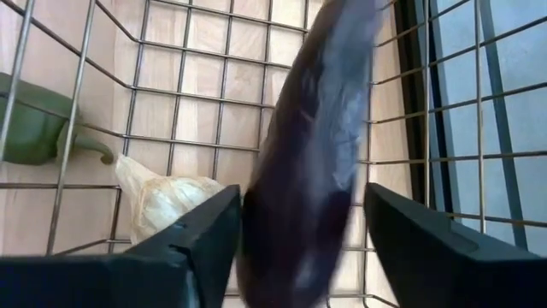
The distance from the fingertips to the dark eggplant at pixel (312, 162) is 1.0 in.
